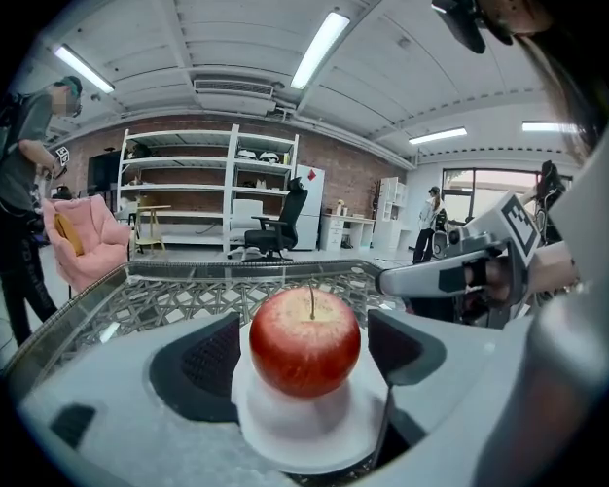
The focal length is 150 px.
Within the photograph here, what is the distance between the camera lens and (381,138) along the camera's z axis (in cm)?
275.2

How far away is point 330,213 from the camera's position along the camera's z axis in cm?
341.1

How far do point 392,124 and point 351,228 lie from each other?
8.590 feet

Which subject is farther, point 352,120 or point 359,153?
point 359,153

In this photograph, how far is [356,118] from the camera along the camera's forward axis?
7.972 feet

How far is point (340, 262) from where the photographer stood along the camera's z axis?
0.39 meters

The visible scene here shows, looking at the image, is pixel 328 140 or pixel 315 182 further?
pixel 328 140

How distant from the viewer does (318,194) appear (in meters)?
2.55

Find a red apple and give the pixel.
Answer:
(305, 341)

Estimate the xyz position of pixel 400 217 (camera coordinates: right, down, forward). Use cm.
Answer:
(304.5, -82.7, 410.1)

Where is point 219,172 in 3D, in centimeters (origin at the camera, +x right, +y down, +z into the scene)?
(-161.7, -133.7, 237.6)

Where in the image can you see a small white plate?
[307, 435]

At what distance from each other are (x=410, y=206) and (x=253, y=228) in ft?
15.09

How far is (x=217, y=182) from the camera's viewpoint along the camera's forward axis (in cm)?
241.0

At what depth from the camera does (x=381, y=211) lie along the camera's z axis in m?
3.63

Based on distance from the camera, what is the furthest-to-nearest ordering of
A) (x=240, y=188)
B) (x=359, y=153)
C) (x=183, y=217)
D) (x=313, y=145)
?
(x=359, y=153)
(x=313, y=145)
(x=183, y=217)
(x=240, y=188)

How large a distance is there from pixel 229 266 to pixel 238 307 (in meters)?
0.12

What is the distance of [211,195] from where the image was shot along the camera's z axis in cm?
243.4

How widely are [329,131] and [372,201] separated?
2138mm
